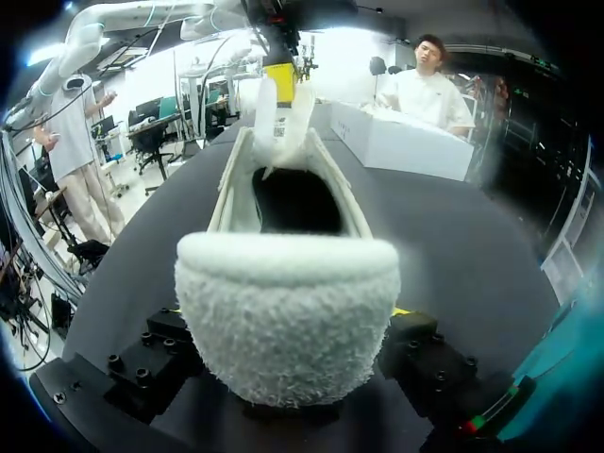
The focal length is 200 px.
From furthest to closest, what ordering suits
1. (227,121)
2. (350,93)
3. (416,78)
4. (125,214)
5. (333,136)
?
(350,93)
(227,121)
(125,214)
(416,78)
(333,136)

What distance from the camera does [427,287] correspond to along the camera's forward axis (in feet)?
0.499

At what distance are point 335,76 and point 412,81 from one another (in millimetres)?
3321

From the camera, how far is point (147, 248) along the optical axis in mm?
187

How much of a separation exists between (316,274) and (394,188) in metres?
0.307

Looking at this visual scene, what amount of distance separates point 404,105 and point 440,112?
0.278 metres

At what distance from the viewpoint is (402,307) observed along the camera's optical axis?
0.457 feet

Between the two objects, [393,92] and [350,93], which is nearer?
[393,92]

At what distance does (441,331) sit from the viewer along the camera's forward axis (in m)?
0.116

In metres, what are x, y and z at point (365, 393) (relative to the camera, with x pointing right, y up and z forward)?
(0.046, -0.107, 0.090)

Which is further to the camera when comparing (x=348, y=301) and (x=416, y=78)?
(x=416, y=78)

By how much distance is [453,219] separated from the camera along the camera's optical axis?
0.767 feet

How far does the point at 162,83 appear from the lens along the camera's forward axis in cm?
278.2

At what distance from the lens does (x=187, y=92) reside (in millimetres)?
1426

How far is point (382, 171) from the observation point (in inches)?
13.64

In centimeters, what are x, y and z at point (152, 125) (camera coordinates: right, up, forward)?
(-137.4, 100.0, 135.6)

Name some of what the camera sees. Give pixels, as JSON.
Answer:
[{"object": "raised tongue", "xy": [283, 118]}]

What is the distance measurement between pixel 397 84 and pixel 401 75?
0.081 metres
